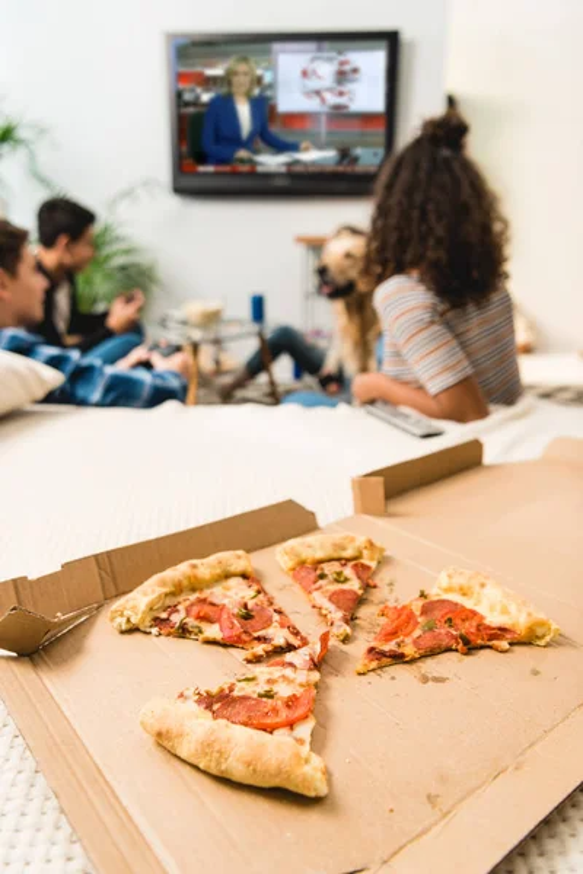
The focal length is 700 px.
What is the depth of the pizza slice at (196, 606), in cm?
67.8
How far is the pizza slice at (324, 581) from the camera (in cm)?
76.4
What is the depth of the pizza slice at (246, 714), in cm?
51.4
